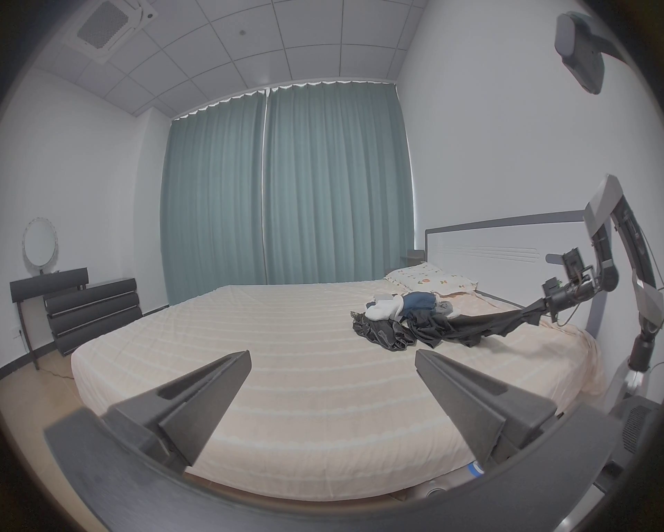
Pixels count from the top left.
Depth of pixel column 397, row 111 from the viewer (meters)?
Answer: 1.712 m
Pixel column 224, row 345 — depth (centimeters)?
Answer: 56.8 cm
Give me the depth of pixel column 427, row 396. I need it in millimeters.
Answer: 317 mm
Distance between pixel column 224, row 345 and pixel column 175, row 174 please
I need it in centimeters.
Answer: 266.4 cm
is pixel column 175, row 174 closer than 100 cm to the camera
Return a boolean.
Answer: false
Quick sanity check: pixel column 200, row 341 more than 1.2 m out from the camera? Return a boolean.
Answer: false
